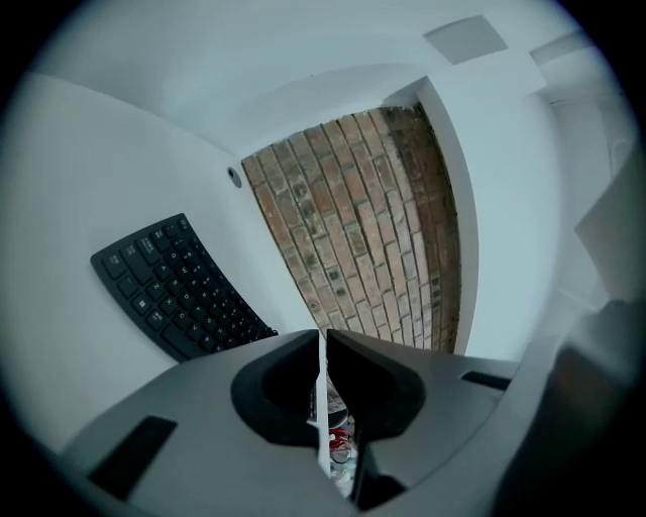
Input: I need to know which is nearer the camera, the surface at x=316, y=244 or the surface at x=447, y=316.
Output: the surface at x=316, y=244
